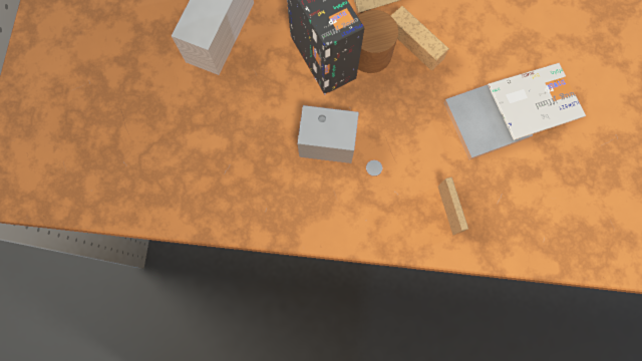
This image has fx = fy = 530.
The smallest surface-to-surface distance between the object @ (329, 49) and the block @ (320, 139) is 37 mm.
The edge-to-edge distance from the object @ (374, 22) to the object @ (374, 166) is 111 mm.
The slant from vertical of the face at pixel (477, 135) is 90 deg.
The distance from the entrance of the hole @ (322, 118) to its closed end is 5 mm.
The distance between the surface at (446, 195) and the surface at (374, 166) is 90 mm.
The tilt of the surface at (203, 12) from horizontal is 0 deg.
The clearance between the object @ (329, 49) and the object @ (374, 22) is 5 mm.
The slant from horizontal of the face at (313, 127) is 0 deg.
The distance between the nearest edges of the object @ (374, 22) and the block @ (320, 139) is 73 mm.
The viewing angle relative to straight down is 13 deg.
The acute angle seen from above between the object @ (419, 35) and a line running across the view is 47 deg.
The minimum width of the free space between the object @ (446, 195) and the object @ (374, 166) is 67 mm.
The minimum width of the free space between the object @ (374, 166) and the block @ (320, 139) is 18 mm.
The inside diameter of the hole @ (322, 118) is 9 mm.
